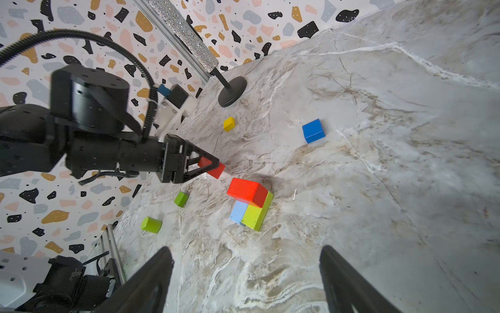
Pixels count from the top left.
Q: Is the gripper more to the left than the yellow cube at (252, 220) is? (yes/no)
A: Yes
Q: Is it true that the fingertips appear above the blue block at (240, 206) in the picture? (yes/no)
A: No
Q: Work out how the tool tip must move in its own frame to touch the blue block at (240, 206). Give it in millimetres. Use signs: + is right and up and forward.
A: [-7, -123, 170]
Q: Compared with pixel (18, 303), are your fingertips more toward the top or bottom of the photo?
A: Top
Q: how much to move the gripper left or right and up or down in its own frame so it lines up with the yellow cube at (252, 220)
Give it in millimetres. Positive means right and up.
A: [12, -120]
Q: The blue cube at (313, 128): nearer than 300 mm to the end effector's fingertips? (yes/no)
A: Yes
